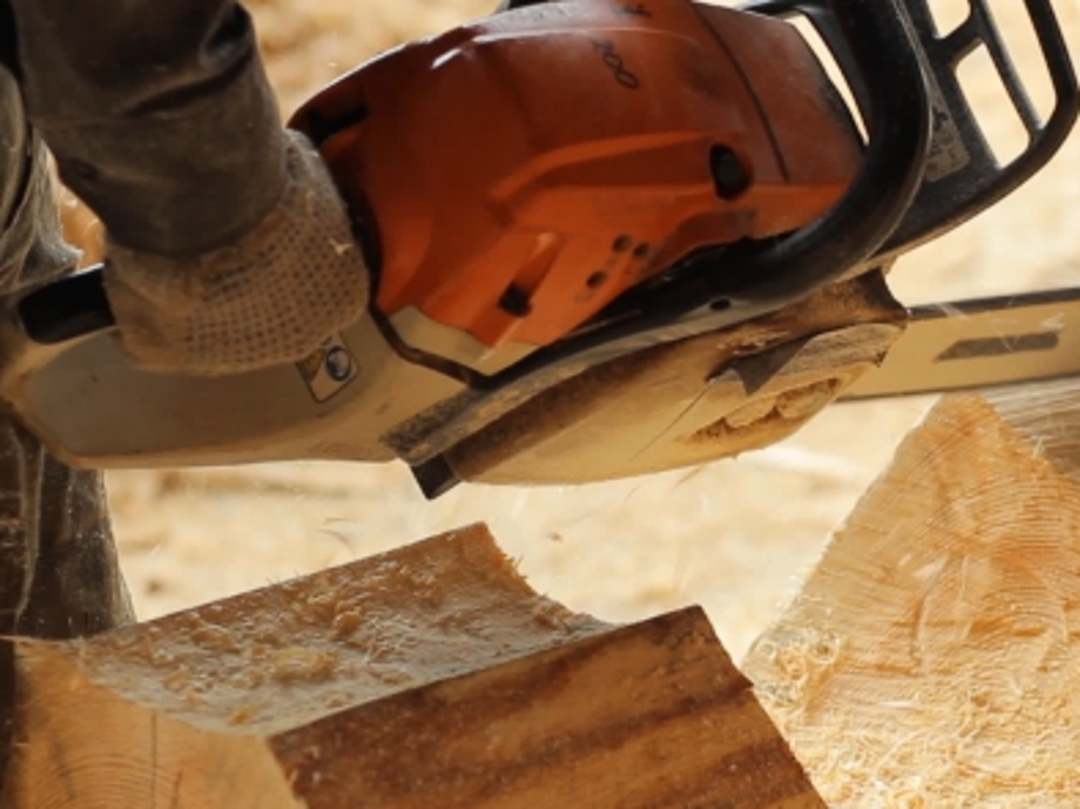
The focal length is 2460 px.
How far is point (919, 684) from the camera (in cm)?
146.0
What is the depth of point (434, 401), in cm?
125.3
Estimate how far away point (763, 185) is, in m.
1.22
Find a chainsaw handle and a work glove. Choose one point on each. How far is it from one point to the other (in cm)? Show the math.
Chainsaw handle: pixel (67, 308), depth ≈ 112.6 cm
Work glove: pixel (248, 283), depth ≈ 109.9 cm
Offset in the image plane ≈ 9.0 cm
Depth offset = 112.6 - 109.9 = 2.7 cm
Distance = √(offset in the image plane² + depth offset²) = √(9.0² + 2.7²) = 9.4 cm
